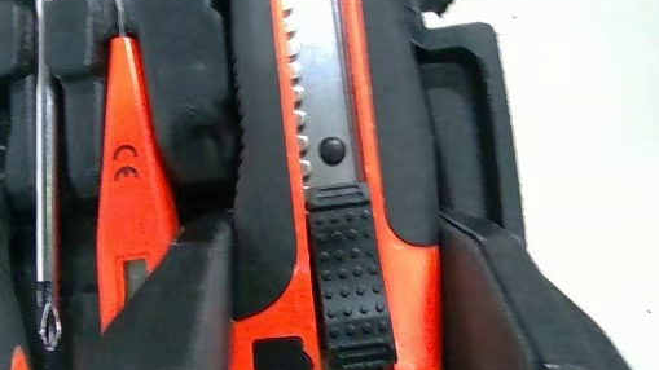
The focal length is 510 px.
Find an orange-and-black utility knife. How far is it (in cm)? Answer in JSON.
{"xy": [337, 211], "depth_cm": 9.4}
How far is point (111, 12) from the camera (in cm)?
11.6
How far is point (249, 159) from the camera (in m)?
0.097
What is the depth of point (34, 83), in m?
0.116
